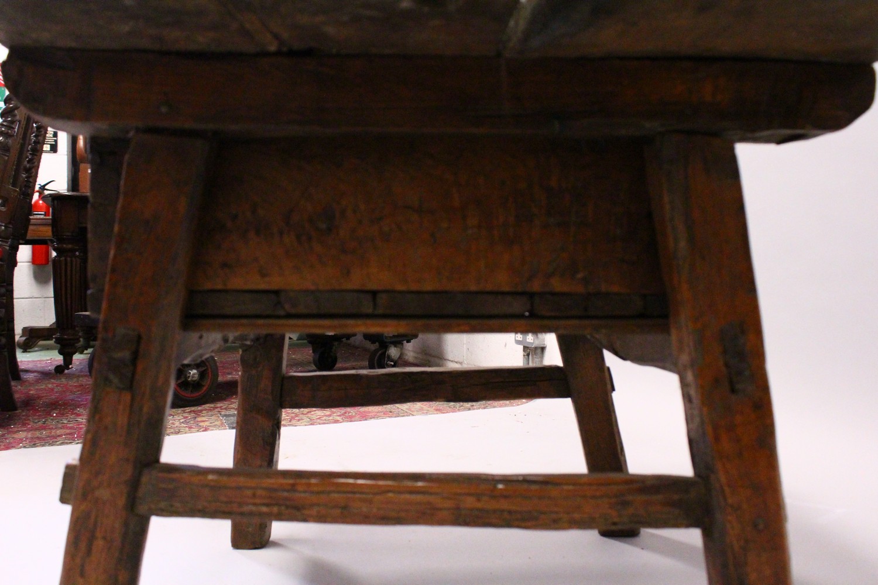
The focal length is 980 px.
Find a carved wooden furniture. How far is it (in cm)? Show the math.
Pixel: (63, 275)
Endpoints: (58, 372), (68, 192)
Span in the image = sqrt((68 - 58)^2 + (372 - 192)^2) = 180 px
True span: about 74.8 cm
Depth = focal length * true span / span in the image = 980 * 74.8 / 180 = 407.2 cm
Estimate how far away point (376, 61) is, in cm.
148.3
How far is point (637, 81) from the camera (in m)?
1.491
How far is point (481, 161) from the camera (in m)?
1.559
